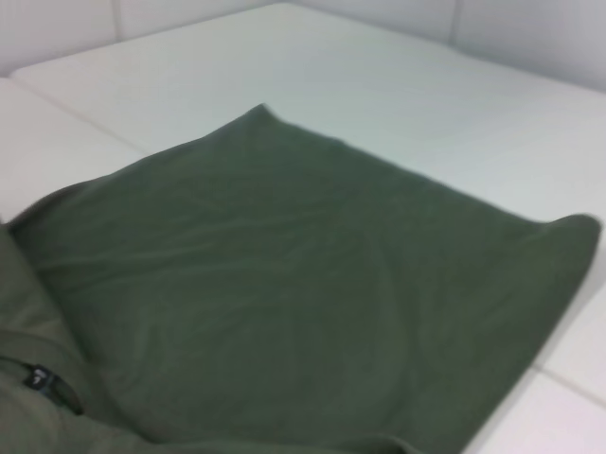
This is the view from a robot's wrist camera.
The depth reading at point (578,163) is 66.7cm.
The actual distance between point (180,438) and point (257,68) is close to 65.7cm.
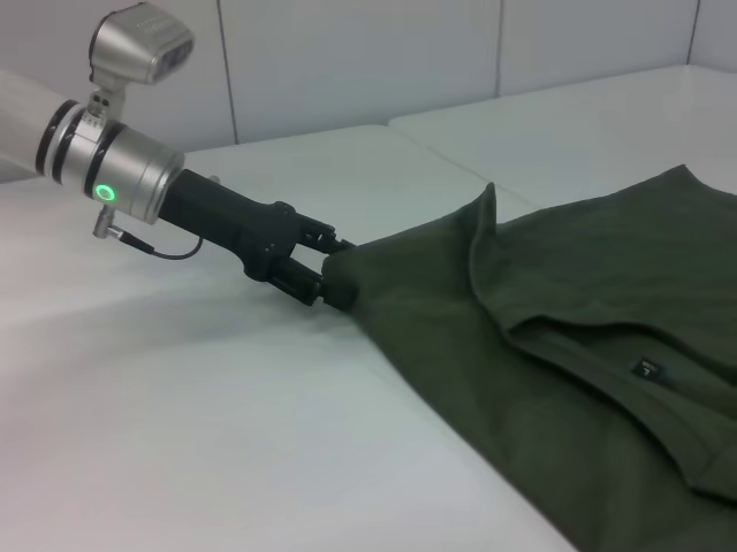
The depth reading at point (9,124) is 43.7cm.
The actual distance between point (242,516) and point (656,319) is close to 31.8cm.
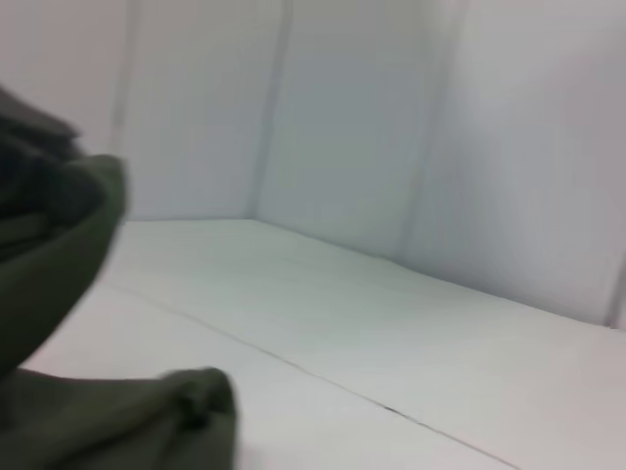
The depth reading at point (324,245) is 122.9cm.
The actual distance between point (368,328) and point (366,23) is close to 69.0cm.
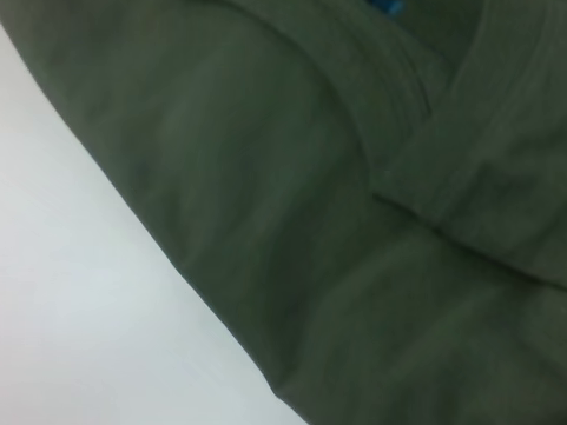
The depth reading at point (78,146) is 31.1cm.
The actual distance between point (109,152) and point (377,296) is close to 11.9cm.
